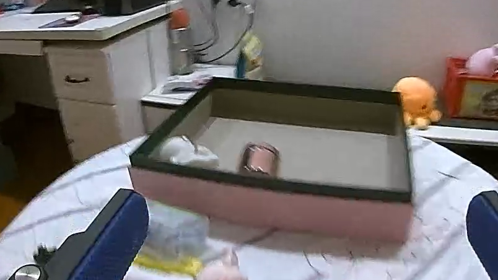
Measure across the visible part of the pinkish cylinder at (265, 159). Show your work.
Actual span ≈ 4.3 cm
Edge pixels: (240, 156), (280, 161)
Span in the image = √((280 - 240)² + (161 - 156)²) = 40 px
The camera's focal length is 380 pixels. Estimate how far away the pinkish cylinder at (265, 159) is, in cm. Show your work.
Depth = focal length · actual span / span in the image = 380 · 4.3 / 40 = 40.9 cm
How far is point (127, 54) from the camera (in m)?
1.209
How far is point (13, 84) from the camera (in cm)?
203.5
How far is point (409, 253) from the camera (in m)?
0.313
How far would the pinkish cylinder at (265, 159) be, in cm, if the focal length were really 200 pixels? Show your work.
Depth = focal length · actual span / span in the image = 200 · 4.3 / 40 = 21.5 cm
